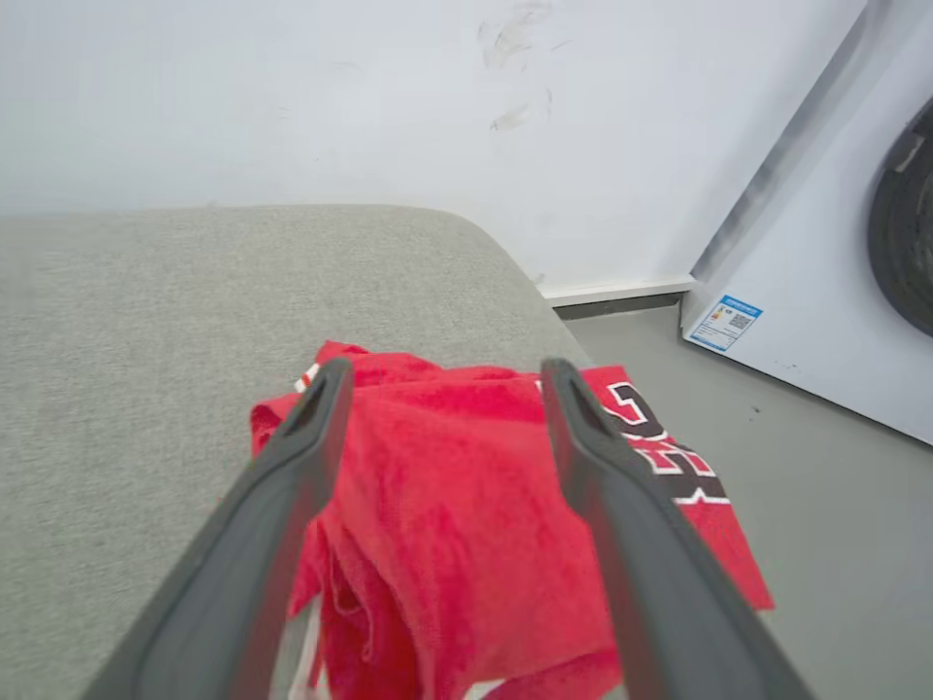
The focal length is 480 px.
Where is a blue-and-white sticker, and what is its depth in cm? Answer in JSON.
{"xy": [726, 324], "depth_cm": 93.1}
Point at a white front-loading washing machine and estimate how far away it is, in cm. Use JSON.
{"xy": [801, 322], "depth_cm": 87.9}
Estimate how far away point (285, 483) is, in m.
0.075
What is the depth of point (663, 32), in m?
0.568
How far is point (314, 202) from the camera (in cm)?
55.5
